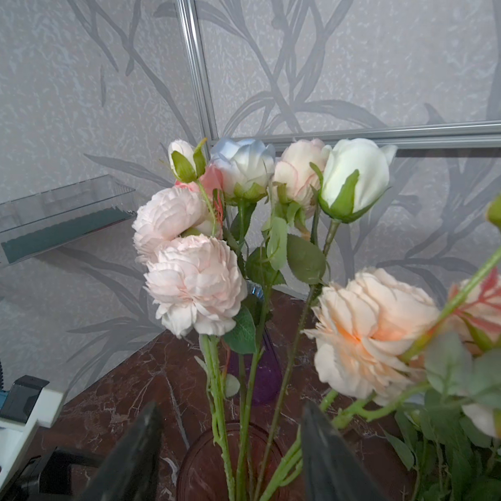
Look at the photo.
How far apart are the jaw tips and the reddish vase at (202, 479), in centimeters? Digits only.
22.6

